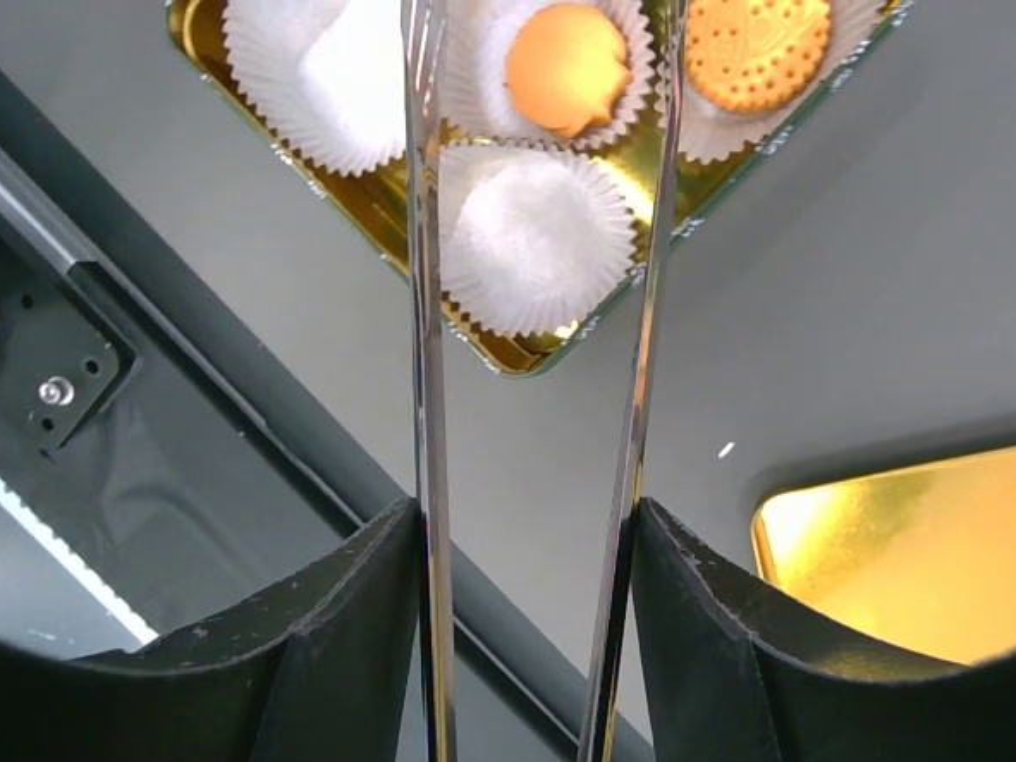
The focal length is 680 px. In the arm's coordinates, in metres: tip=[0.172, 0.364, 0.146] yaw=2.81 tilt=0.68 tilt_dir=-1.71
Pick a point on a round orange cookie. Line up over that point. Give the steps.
Round orange cookie: at (569, 66)
Where the gripper would land: (580, 401)
Gap right in the image ≈ -0.003 m
Gap up in the image ≈ 0.119 m
Image right, in the arm's axes = (cos(yaw), sin(yaw)) = (cos(2.81), sin(2.81)) = (-0.946, 0.326)
Image up, in the arm's axes = (-sin(yaw), cos(yaw)) = (-0.326, -0.946)
Move = gap right × image right + gap up × image up = -0.003 × (-0.946, 0.326) + 0.119 × (-0.326, -0.946) = (-0.036, -0.114) m
Goal = tip + move = (0.172, 0.364) + (-0.036, -0.114) = (0.136, 0.250) m
Distance to move = √((-0.036)² + (-0.114)²) = 0.120 m
Lined up already (within 0.02 m)? 0.120 ≥ 0.02, so no
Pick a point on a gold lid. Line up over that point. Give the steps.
Gold lid: at (956, 551)
Where the gripper would land: (580, 401)
Gap right in the image ≈ 0.154 m
Gap up in the image ≈ -0.056 m
Image right, in the arm's axes = (cos(yaw), sin(yaw)) = (cos(2.81), sin(2.81)) = (-0.946, 0.326)
Image up, in the arm's axes = (-sin(yaw), cos(yaw)) = (-0.326, -0.946)
Move = gap right × image right + gap up × image up = 0.154 × (-0.946, 0.326) + (-0.056) × (-0.326, -0.946) = (-0.127, 0.103) m
Goal = tip + move = (0.172, 0.364) + (-0.127, 0.103) = (0.045, 0.467) m
Distance to move = √((-0.127)² + 0.103²) = 0.164 m
Lined up already (within 0.02 m)? 0.164 ≥ 0.02, so no
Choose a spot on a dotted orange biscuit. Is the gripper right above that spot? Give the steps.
Dotted orange biscuit: at (758, 45)
Where the gripper would land: (580, 401)
Gap right in the image ≈ 0.059 m
Gap up in the image ≈ 0.125 m
Image right, in the arm's axes = (cos(yaw), sin(yaw)) = (cos(2.81), sin(2.81)) = (-0.946, 0.326)
Image up, in the arm's axes = (-sin(yaw), cos(yaw)) = (-0.326, -0.946)
Move = gap right × image right + gap up × image up = 0.059 × (-0.946, 0.326) + 0.125 × (-0.326, -0.946) = (-0.097, -0.099) m
Goal = tip + move = (0.172, 0.364) + (-0.097, -0.099) = (0.075, 0.265) m
Distance to move = √((-0.097)² + (-0.099)²) = 0.139 m
Lined up (within 0.02 m)? 0.139 ≥ 0.02, so no
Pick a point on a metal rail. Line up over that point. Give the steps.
Metal rail: at (97, 344)
Where the gripper would land: (580, 401)
Gap right in the image ≈ -0.218 m
Gap up in the image ≈ 0.019 m
Image right, in the arm's axes = (cos(yaw), sin(yaw)) = (cos(2.81), sin(2.81)) = (-0.946, 0.326)
Image up, in the arm's axes = (-sin(yaw), cos(yaw)) = (-0.326, -0.946)
Move = gap right × image right + gap up × image up = -0.218 × (-0.946, 0.326) + 0.019 × (-0.326, -0.946) = (0.200, -0.089) m
Goal = tip + move = (0.172, 0.364) + (0.200, -0.089) = (0.372, 0.275) m
Distance to move = √(0.200² + (-0.089)²) = 0.219 m
Lined up already (within 0.02 m)? 0.219 ≥ 0.02, so no
